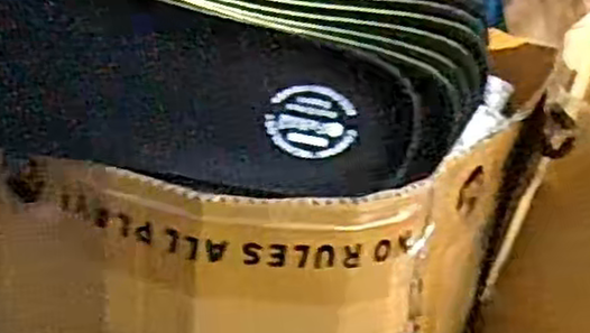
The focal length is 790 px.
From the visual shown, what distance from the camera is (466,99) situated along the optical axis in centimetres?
40.5

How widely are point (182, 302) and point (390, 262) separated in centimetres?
10.6

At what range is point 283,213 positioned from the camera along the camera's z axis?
374mm

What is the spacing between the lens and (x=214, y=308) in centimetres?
39.9

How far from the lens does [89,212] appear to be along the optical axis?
39.9cm

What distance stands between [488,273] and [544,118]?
111 mm

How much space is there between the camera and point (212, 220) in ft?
1.226

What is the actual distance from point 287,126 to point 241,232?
0.055 m

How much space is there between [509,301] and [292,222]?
0.213 meters

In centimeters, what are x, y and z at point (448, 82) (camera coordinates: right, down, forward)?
(7.4, -4.1, 39.0)

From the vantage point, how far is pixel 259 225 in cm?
37.5

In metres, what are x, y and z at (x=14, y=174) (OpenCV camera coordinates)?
(-0.152, 0.004, 0.417)

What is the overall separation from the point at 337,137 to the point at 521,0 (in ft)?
2.424

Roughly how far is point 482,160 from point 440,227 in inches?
1.93

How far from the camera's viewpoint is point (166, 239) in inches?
15.18

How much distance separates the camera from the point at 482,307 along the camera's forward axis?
0.543 m

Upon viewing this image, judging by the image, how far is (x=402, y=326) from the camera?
1.435 ft

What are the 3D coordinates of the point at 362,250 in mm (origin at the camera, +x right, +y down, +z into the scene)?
(32, 40, 394)
